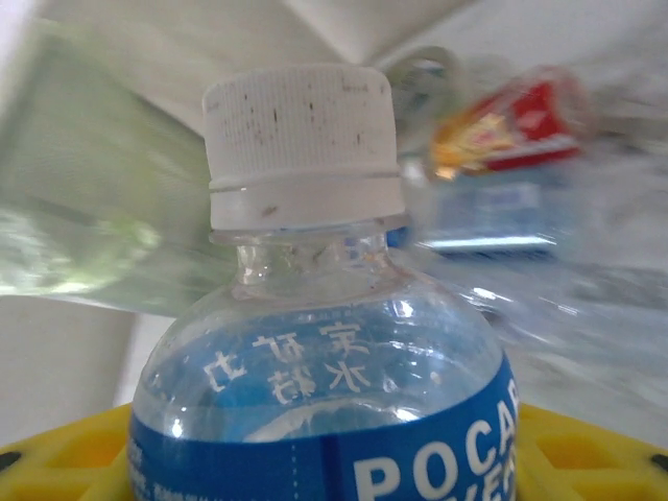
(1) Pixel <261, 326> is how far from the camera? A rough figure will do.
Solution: 64 mm
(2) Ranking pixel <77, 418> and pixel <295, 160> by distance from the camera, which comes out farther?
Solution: Pixel <77, 418>
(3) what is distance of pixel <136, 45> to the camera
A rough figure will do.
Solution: 498 mm
